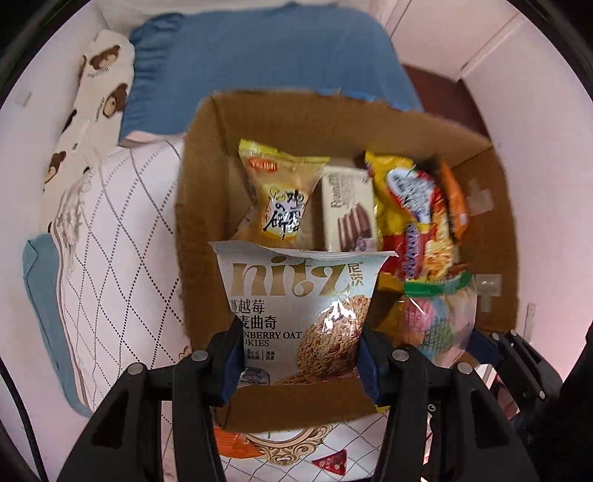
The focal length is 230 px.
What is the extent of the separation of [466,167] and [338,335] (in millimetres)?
300

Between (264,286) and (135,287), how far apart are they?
0.225 meters

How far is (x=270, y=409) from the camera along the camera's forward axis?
0.139m

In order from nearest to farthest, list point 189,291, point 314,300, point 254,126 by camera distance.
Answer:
point 314,300, point 189,291, point 254,126

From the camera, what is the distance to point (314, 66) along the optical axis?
622 mm

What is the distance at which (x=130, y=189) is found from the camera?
0.216 metres

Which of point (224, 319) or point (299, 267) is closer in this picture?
point (299, 267)

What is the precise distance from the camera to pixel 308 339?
0.286 feet

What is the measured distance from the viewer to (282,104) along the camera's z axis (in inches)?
5.88

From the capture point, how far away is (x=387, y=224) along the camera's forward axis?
0.768 feet

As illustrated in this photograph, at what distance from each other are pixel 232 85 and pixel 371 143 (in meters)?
0.657

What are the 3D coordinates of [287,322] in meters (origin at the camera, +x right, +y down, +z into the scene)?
(-0.003, 0.028, 0.086)

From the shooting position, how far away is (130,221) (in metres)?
0.218

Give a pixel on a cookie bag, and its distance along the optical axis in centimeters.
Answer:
(300, 307), 8.7 centimeters

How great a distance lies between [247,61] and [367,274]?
0.890m

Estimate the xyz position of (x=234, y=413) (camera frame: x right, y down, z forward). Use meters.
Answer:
(-0.044, 0.117, 0.128)

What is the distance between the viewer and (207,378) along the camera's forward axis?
0.068m
